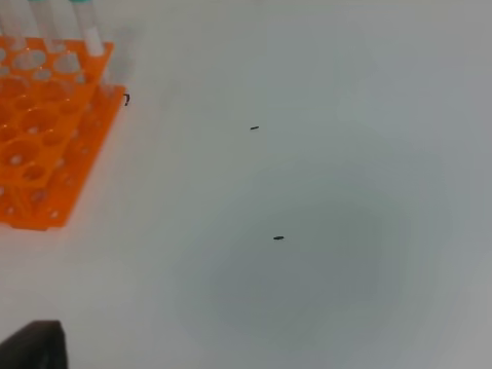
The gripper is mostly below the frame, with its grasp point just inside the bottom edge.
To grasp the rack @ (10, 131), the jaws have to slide left.
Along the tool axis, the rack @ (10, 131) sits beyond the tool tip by 14.2 inches.
